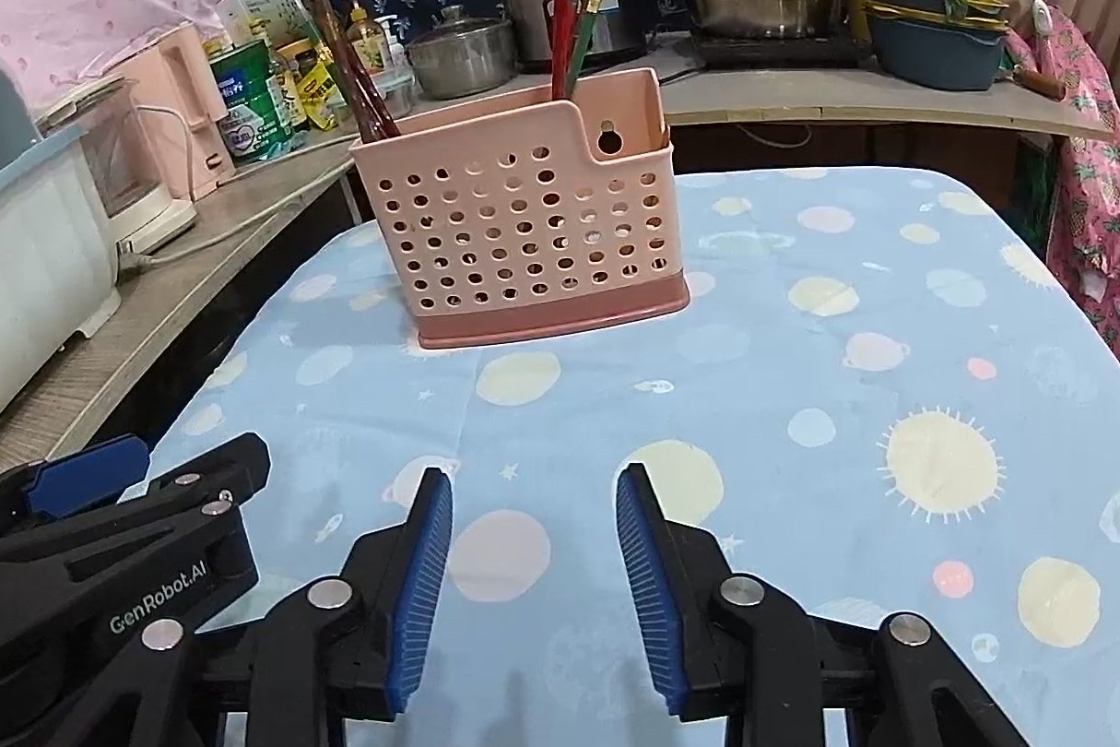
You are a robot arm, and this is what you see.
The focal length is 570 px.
Tell me which of the pink perforated utensil holder and the pale blue dotted cloth is more distant from the lens.
the pink perforated utensil holder
How much is the distance from the pink perforated utensil holder at (527, 213) to the pale blue dotted cloth at (890, 417)?
9.0 inches
For the pink perforated utensil holder, is its width over 4 inches? Write 1 for yes and 0 for no.
1
